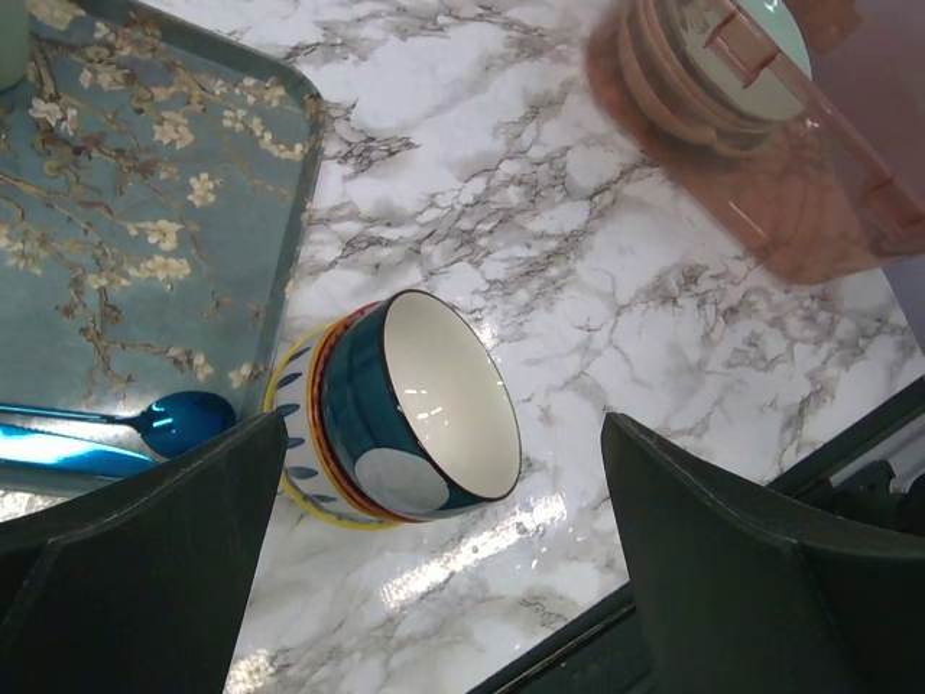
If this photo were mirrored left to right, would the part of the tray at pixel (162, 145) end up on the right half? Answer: yes
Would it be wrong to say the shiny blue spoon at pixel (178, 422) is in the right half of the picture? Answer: yes
